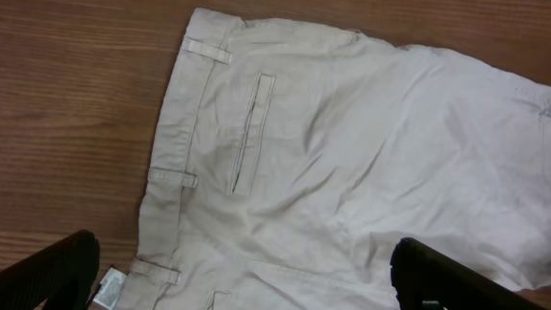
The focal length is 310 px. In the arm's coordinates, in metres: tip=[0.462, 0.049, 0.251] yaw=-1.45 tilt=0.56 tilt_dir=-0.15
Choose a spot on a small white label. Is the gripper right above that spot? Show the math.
Small white label: pixel (114, 279)
Where the gripper would land: (208, 186)
Error right in the image ≈ -0.099 m
Error up in the image ≈ -0.099 m
Image right, in the arm's axes = (cos(yaw), sin(yaw)) = (cos(-1.45), sin(-1.45)) = (0.121, -0.993)
Image up, in the arm's axes = (-sin(yaw), cos(yaw)) = (0.993, 0.121)
Move = error right · image right + error up · image up = -0.099 · (0.121, -0.993) + (-0.099) · (0.993, 0.121) = (-0.110, 0.086) m
Goal = tip + move = (0.462, 0.049) + (-0.110, 0.086) = (0.352, 0.135) m
Length of the move = √((-0.110)² + 0.086²) = 0.140 m
Lined up (within 0.02 m)? 0.140 ≥ 0.02, so no
